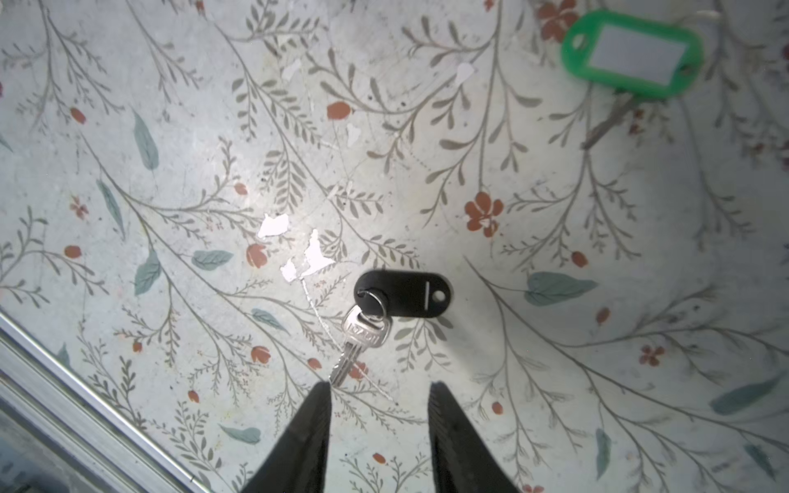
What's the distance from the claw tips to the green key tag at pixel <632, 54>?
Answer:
152 mm
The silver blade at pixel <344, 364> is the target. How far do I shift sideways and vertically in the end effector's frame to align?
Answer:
18 mm to the left, then 42 mm down
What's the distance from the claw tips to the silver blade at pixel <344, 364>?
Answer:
67 mm
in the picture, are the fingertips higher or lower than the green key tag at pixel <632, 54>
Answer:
lower
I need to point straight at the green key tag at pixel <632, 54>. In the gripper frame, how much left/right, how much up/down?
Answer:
97 mm to the right, then 99 mm up
